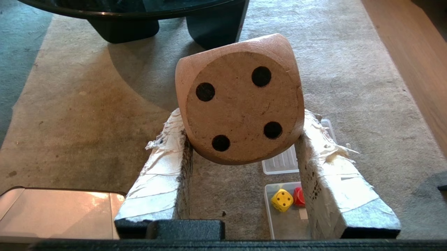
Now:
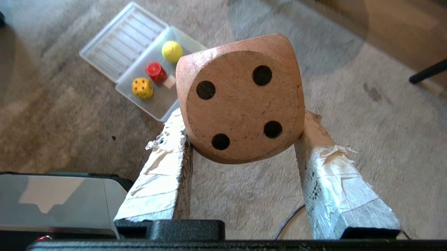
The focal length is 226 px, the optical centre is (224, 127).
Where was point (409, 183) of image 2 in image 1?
out of view
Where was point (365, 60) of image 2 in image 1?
[429, 165]
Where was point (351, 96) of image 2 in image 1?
[410, 197]
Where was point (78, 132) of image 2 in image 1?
[140, 157]
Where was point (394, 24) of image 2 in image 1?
out of view
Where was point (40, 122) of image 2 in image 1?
[111, 138]
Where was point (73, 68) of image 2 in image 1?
[154, 99]
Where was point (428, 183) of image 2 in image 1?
out of view
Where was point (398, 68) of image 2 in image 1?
out of view
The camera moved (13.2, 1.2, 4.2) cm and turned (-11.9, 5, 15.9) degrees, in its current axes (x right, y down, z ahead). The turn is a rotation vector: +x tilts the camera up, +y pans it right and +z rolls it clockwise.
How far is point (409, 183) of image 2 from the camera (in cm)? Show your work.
In image 1: out of view, so can't triangulate
Estimated depth ≈ 68.5 cm
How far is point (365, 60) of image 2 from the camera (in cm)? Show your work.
In image 1: (429, 165)
Lens distortion: small
Without the rotation = (429, 165) rotated by (11.9, -5, -15.9) degrees = (394, 66)
Shift in x = 394 − 365 = 29 px
Pixels from centre = 394 − 224 = 170 px
Depth = (focal length × move right − pixels from centre × move ahead) ÷ shift = (226 × 13.2 − 170 × 4.2) ÷ 29 = (2983.2 − 714) ÷ 29 = 2269.2 ÷ 29 = 78.2 cm
